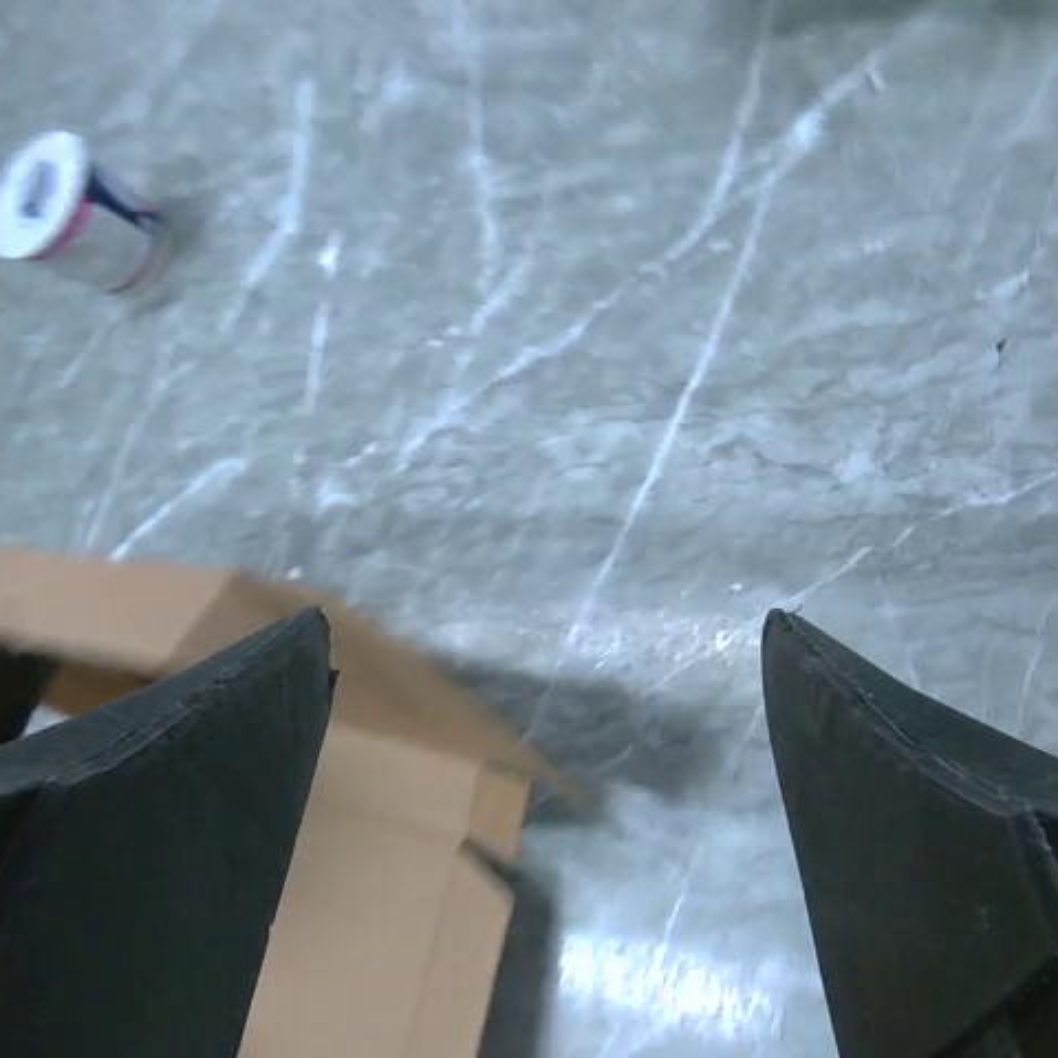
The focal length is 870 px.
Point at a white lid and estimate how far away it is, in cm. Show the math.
Pixel: (40, 186)
Edge pixels: (4, 257), (66, 133)
Size in pixels = √((66 − 4)² + (257 − 133)²) = 139 px
Actual size ≈ 7.1 cm
Depth = focal length × actual size ÷ size in pixels = 870 × 7.1 ÷ 139 = 44.4 cm
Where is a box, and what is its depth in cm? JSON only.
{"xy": [393, 913], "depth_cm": 31.6}
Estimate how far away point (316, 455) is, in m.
0.402
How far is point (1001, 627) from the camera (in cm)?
26.5
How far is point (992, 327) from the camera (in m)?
0.288
